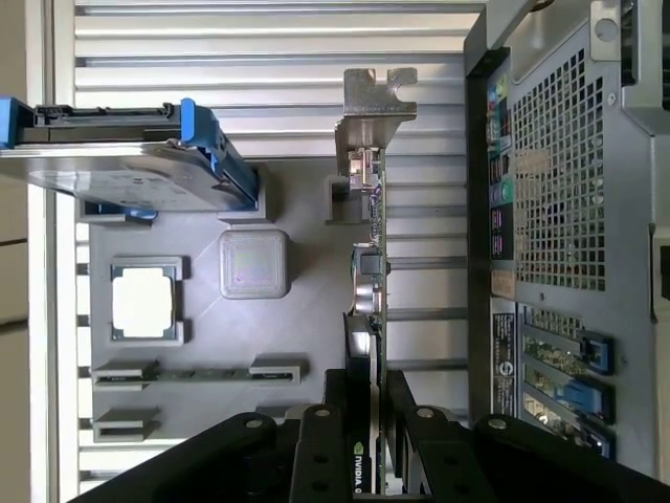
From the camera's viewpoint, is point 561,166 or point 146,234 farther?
point 146,234

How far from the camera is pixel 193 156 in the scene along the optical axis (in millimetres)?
175

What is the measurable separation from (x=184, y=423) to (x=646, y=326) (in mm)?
295

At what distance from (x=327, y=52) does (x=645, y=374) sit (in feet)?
0.941

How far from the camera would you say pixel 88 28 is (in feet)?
1.036

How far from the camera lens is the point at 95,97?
31.6cm

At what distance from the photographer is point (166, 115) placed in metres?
0.160

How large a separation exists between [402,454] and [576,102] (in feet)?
0.585

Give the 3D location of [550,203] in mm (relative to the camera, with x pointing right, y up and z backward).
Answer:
(113, 27, -216)

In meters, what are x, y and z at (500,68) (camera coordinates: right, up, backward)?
(0.110, 0.124, -0.273)

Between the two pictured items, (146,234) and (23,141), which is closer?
(23,141)

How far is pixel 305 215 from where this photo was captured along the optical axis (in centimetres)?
31.0

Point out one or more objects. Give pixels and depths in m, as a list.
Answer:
- gpu (367, 272): 0.170 m
- computer case (566, 210): 0.201 m
- hard drive (126, 156): 0.167 m
- tray (199, 334): 0.308 m

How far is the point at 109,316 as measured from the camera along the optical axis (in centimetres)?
30.6

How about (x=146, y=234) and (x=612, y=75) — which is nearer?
(x=612, y=75)

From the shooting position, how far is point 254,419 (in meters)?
0.112

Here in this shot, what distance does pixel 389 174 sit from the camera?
31.7 cm

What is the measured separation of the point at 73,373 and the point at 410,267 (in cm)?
27.0
